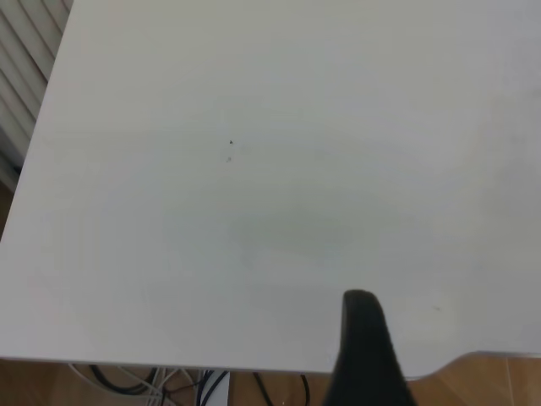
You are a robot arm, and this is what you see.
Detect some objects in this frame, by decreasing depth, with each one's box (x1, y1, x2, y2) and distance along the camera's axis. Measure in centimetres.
black cable: [90, 365, 157, 395]; 120.9 cm
white radiator: [0, 0, 73, 191]; 79.8 cm

